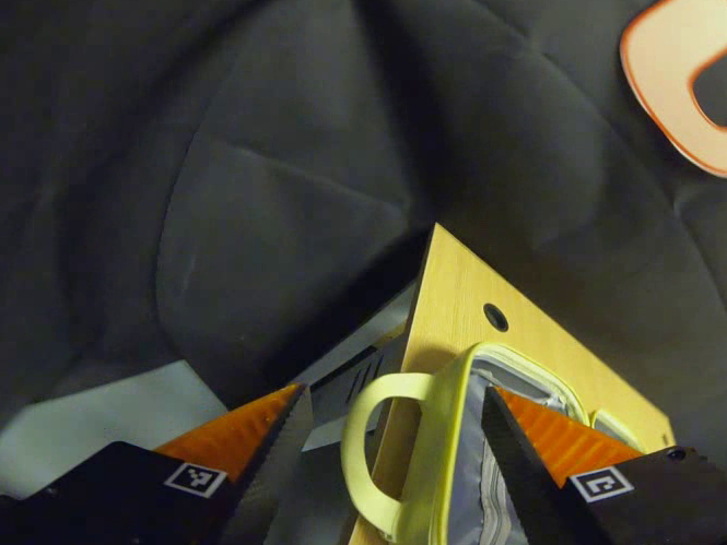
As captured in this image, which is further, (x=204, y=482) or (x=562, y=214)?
(x=562, y=214)

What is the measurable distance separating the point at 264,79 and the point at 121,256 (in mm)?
367

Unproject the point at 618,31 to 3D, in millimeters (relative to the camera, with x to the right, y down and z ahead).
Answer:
(312, -346, 246)

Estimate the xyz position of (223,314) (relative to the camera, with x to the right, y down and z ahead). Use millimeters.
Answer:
(-269, 92, 629)

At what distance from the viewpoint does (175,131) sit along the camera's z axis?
371mm

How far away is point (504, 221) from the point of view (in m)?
0.55

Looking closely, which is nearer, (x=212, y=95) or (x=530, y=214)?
(x=212, y=95)

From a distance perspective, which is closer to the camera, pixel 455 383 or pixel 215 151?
pixel 455 383

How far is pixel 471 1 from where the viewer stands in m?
0.29

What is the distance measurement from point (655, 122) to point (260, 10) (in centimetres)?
55.5

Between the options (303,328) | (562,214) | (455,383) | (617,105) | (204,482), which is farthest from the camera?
(303,328)

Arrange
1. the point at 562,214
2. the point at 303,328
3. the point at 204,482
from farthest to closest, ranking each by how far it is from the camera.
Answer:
1. the point at 303,328
2. the point at 562,214
3. the point at 204,482

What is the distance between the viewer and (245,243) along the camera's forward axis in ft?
1.77

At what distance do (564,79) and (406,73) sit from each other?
0.713 feet

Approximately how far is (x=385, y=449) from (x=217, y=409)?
0.75 meters

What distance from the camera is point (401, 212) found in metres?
0.60

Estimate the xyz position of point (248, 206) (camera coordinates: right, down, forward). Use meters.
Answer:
(-0.175, -0.109, 0.499)

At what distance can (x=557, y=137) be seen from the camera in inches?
15.77

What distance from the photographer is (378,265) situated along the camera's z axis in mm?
679

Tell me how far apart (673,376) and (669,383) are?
5.2 centimetres

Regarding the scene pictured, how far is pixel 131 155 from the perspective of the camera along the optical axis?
357 mm

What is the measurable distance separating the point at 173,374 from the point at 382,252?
653 millimetres

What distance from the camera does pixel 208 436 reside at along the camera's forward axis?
0.334 feet
